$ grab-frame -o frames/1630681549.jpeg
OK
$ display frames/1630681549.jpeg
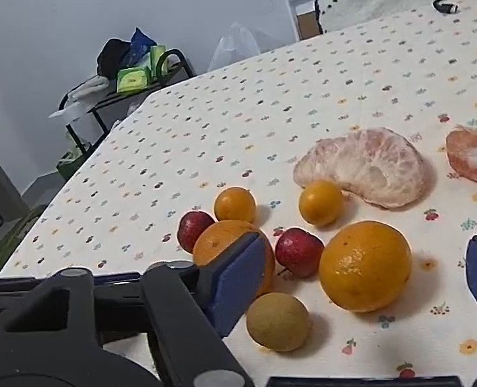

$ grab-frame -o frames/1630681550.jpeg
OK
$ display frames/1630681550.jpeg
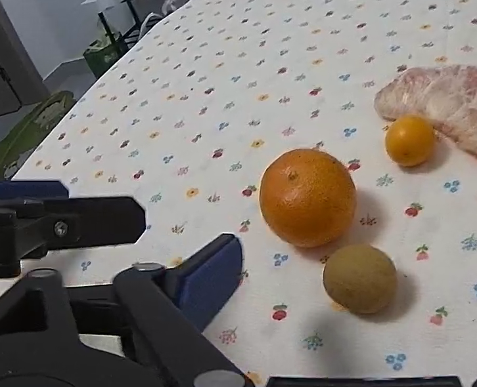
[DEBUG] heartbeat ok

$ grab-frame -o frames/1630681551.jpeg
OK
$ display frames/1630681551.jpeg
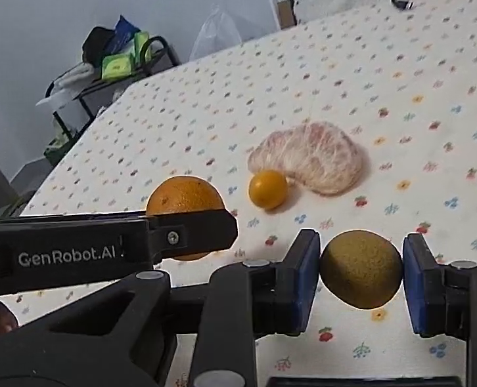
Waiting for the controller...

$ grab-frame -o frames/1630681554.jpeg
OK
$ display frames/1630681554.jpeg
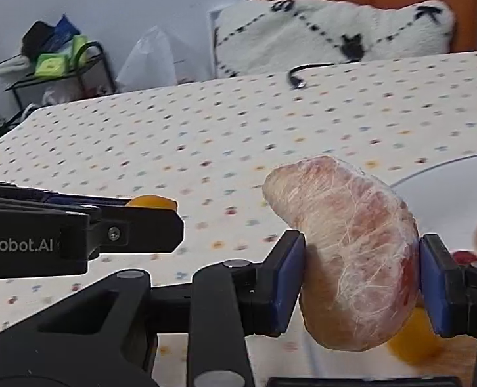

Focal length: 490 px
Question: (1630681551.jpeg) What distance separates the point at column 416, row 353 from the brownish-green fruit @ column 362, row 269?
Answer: 8.7 cm

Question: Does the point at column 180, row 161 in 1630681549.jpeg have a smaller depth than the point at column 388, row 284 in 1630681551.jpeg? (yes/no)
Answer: no

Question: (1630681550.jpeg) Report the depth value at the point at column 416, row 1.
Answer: 34.5 cm

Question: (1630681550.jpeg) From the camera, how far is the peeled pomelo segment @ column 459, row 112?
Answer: 21.6 cm

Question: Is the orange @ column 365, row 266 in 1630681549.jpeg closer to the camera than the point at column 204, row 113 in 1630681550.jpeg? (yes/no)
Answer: yes

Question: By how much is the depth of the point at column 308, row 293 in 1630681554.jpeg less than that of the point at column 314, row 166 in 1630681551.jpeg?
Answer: 15.6 cm

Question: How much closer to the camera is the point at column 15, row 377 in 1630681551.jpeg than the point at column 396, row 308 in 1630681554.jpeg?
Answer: 6.5 cm

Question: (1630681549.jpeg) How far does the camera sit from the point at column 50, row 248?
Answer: 40.9 cm

